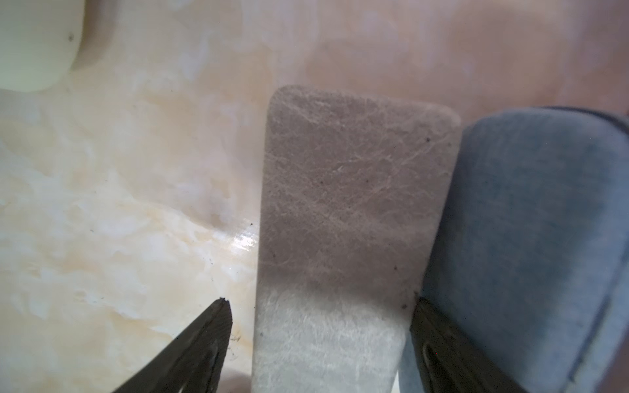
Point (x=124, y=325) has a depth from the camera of 13.3 cm.
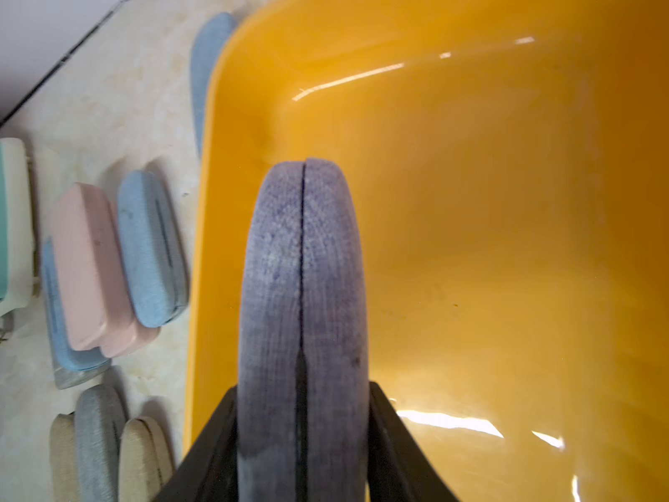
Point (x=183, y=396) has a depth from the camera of 28.2 cm.
